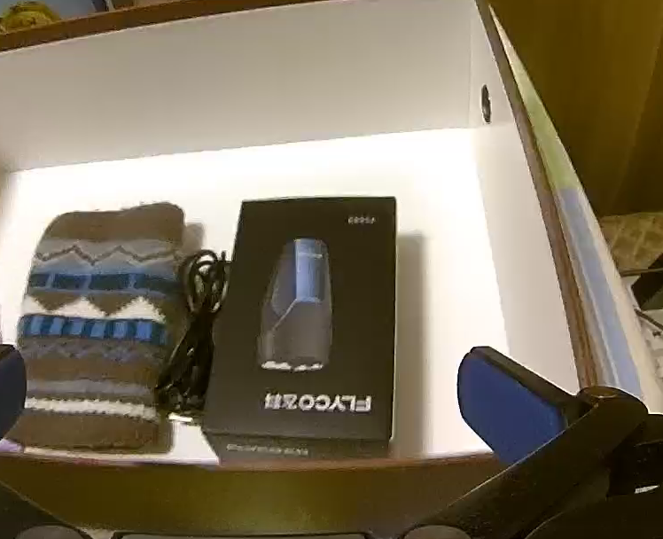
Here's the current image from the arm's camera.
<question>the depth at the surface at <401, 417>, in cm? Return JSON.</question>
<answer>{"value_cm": 31.1}</answer>
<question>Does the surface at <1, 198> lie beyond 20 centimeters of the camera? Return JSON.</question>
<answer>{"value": true}</answer>
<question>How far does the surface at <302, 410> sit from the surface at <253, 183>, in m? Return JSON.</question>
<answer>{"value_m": 0.175}</answer>
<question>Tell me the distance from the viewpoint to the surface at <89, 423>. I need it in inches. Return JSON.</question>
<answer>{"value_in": 11.8}</answer>
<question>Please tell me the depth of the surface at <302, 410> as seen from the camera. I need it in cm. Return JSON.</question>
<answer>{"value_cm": 26.9}</answer>
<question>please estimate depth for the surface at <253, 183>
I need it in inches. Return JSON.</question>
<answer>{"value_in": 15.7}</answer>
